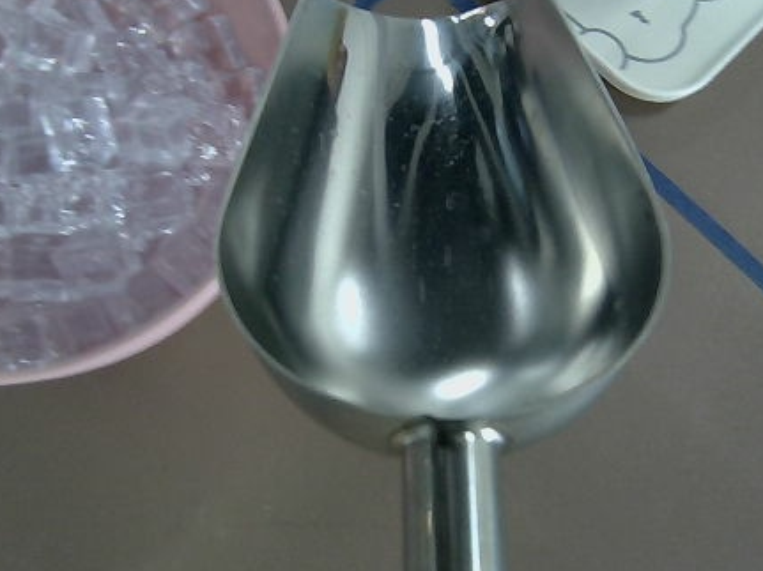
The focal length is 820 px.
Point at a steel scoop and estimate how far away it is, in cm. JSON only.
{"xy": [445, 246], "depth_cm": 14.2}
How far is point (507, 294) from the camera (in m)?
0.137
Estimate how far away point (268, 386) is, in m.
0.358
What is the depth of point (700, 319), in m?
0.379
